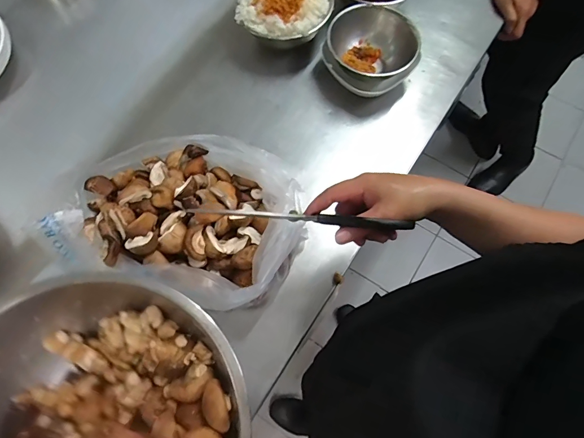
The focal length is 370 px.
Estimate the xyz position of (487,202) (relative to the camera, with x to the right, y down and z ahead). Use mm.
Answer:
(220, -18, 420)

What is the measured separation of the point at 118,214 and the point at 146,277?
0.320 ft

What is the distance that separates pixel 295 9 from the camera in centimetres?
64.1

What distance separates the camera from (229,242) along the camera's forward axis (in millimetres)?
522

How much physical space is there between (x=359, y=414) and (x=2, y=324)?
1.288 feet

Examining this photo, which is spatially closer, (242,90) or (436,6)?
(242,90)

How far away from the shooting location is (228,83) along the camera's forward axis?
0.69 m

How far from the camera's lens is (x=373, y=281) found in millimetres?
1394

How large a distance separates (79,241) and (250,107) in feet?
1.25

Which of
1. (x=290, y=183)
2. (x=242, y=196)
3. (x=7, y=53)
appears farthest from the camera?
(x=7, y=53)

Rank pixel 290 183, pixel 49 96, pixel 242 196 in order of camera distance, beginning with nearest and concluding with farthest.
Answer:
pixel 290 183
pixel 242 196
pixel 49 96

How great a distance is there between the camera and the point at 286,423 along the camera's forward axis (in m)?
1.25

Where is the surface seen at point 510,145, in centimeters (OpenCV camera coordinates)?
(91.9, -30.9, 157.2)

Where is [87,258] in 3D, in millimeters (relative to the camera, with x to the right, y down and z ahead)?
(-229, 44, 415)

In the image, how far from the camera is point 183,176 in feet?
1.90

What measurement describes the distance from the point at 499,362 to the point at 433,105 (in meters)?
0.58

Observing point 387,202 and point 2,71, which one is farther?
point 2,71

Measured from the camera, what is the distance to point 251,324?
599mm

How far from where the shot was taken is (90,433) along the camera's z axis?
40.7 centimetres

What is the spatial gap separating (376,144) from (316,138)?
10.8 cm

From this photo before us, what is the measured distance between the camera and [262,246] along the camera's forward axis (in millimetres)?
488

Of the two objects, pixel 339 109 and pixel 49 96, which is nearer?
pixel 339 109

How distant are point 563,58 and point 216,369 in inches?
48.70
